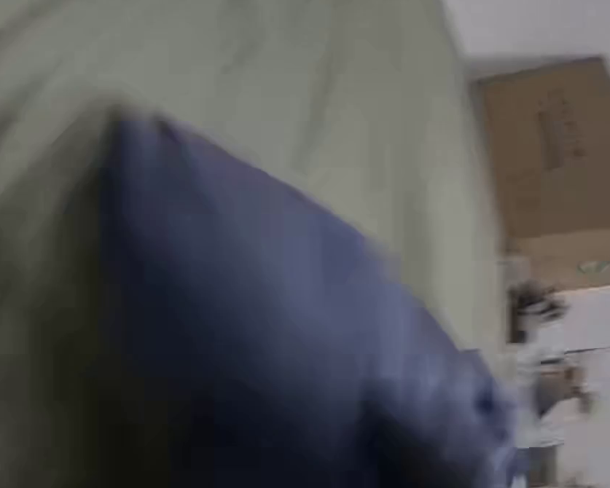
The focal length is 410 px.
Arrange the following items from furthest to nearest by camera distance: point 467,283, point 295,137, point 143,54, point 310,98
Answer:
point 467,283
point 310,98
point 295,137
point 143,54

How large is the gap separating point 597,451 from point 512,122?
8.316ft

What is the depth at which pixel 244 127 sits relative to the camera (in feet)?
0.520

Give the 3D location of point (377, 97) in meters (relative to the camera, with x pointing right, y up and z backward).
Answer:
(0.058, 0.117, -0.316)

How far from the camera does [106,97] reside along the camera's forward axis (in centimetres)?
10.2

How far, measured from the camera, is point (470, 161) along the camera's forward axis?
2.697ft

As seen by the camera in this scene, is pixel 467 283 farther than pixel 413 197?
Yes

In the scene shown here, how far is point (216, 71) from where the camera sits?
14.7cm

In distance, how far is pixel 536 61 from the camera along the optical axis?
3.671 ft

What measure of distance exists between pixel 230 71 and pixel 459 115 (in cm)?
77.4

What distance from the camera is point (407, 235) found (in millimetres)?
332

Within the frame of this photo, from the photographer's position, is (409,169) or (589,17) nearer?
(409,169)

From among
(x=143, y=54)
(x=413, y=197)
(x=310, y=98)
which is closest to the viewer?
(x=143, y=54)

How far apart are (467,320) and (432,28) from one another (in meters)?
0.578

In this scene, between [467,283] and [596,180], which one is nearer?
[467,283]

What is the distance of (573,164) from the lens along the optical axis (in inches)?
38.91

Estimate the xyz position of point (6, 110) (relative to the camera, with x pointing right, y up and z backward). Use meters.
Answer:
(-0.069, 0.030, -0.076)

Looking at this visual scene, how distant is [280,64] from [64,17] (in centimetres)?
11.7

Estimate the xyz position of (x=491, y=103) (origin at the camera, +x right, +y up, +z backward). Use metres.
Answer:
(0.600, 0.444, -1.194)

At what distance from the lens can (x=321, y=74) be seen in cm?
23.0

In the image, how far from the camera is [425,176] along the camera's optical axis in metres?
0.419

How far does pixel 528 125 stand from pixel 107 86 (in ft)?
4.189

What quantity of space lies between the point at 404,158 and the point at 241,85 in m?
0.226
